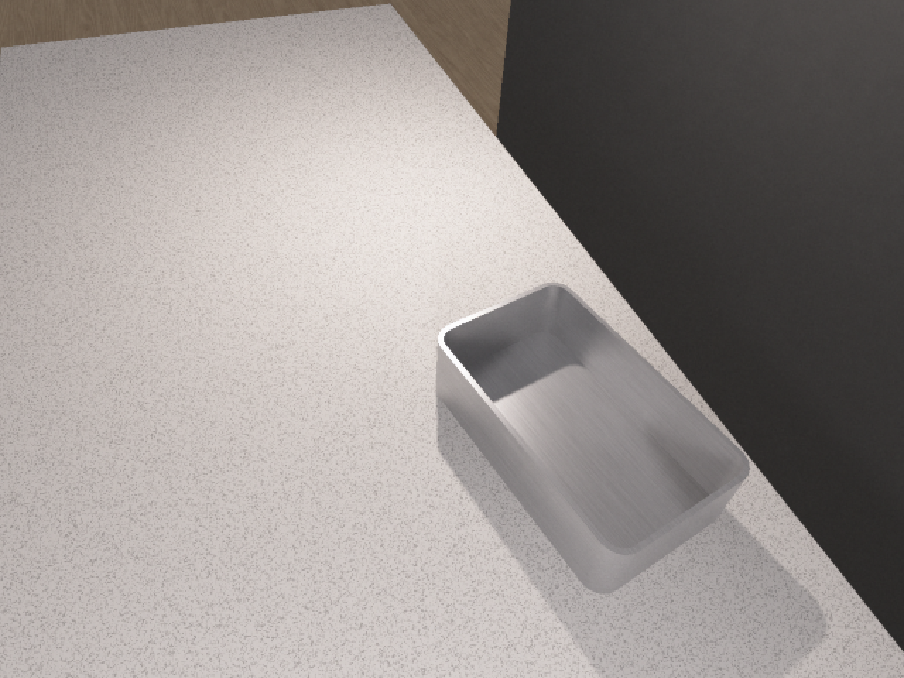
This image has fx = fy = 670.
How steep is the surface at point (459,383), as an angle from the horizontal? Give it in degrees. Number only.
89

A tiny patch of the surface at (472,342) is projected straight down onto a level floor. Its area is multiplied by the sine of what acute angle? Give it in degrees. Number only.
0

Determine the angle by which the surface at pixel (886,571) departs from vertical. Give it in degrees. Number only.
0

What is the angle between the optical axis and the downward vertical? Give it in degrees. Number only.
42

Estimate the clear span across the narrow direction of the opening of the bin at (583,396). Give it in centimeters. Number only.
18

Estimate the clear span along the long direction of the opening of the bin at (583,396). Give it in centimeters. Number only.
30

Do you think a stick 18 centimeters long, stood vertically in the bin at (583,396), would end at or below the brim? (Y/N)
N.

